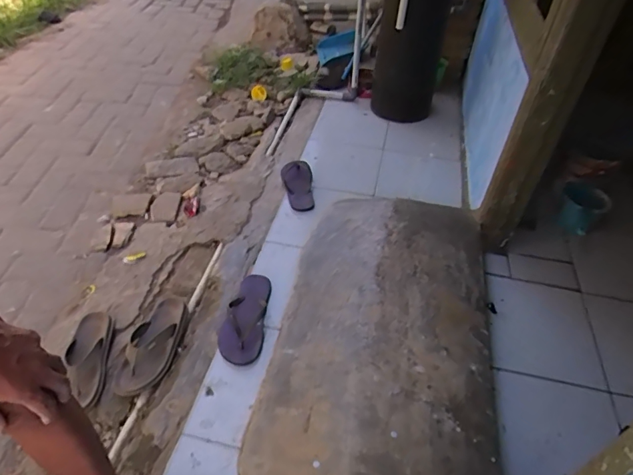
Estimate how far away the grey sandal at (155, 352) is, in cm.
108.4
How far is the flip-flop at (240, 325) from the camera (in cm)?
112.5
